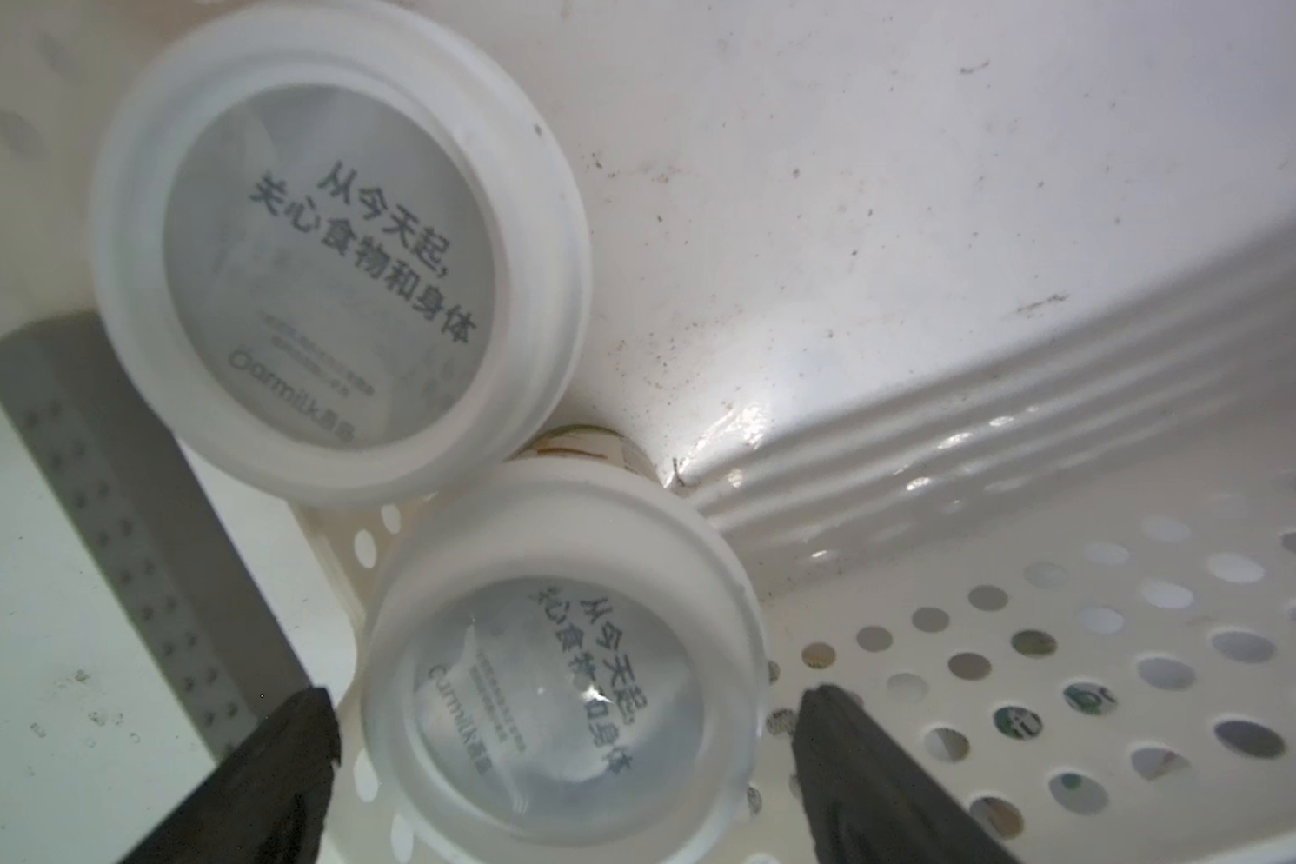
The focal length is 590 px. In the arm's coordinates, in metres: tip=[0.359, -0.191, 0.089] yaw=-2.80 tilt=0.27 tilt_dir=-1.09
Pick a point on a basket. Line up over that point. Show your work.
Basket: pixel (921, 141)
Spot straight below the gripper: (570, 700)
Gap right in the picture ~ 0.085 m
Gap up in the picture ~ 0.095 m
Picture right, in the arm's axes = (cos(yaw), sin(yaw)) = (cos(-2.80), sin(-2.80)) = (-0.942, -0.335)
Picture up, in the arm's axes = (-sin(yaw), cos(yaw)) = (0.335, -0.942)
Move = gap right * picture right + gap up * picture up = 0.085 * (-0.942, -0.335) + 0.095 * (0.335, -0.942) = (-0.048, -0.118) m
New position = tip + move = (0.359, -0.191) + (-0.048, -0.118) = (0.311, -0.309) m
Distance to move = sqrt((-0.048)**2 + (-0.118)**2) = 0.127 m
Lined up before moving (within 0.02 m)? 0.127 >= 0.02, so no
